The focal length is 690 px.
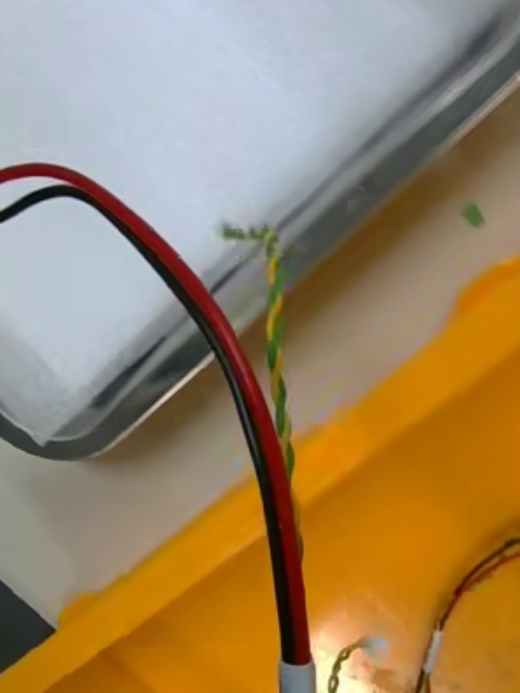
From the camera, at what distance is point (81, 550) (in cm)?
32.7

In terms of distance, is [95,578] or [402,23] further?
[95,578]

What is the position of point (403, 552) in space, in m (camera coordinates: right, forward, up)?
(0.061, 0.282, -0.087)

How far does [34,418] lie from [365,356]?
13.1cm

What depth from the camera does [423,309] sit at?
25.4cm

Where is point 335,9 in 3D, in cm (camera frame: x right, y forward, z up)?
(2.4, 22.6, 10.5)

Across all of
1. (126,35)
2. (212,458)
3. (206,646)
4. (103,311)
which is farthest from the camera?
(206,646)

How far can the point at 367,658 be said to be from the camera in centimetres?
30.2

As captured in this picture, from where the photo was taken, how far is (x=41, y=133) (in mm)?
261

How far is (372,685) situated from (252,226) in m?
0.216

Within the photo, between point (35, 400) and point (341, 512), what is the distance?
13.1cm

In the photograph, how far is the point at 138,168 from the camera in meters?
0.255

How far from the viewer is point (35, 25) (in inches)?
9.87

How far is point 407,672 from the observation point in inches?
11.80

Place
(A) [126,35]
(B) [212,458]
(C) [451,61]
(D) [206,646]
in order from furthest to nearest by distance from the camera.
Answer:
(D) [206,646], (B) [212,458], (A) [126,35], (C) [451,61]

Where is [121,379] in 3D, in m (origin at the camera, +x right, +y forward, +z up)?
(-0.054, 0.272, -0.014)

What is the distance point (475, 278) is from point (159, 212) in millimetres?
116

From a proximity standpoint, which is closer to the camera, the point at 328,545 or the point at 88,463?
the point at 328,545

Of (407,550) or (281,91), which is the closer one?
(281,91)

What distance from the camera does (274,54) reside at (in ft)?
0.768

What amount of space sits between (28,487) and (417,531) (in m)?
0.179

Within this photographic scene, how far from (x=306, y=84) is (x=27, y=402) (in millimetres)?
157

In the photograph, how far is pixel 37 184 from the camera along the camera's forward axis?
26.5 centimetres
